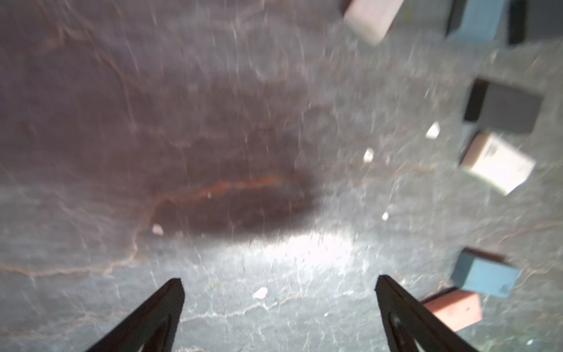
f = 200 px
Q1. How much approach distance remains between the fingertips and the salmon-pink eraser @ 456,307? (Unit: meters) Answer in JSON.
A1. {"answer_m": 0.03}

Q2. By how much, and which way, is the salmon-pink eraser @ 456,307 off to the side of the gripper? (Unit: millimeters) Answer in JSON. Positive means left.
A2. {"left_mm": -136}

